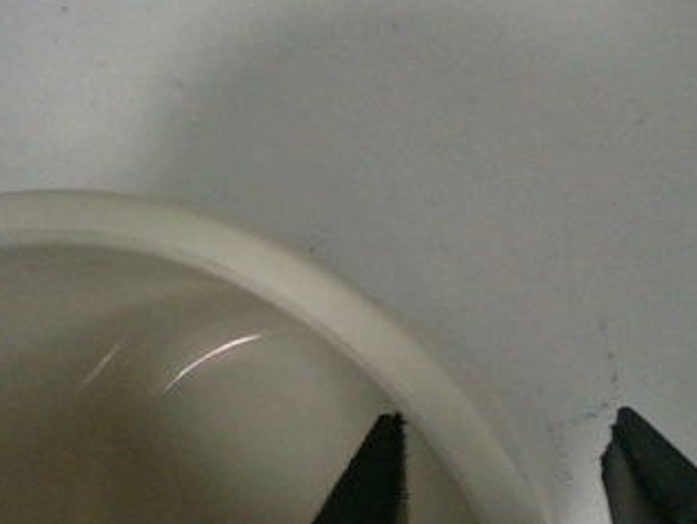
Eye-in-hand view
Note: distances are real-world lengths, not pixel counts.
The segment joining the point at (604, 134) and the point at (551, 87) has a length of 0.014 m.
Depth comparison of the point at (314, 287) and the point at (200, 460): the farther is the point at (200, 460).
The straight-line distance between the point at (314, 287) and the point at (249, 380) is 0.091 m.
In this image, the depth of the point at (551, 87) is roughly 0.165 m.
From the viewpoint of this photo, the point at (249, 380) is 0.169 m away.
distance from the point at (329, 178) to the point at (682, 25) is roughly 0.073 m
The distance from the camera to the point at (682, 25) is 0.161 m.
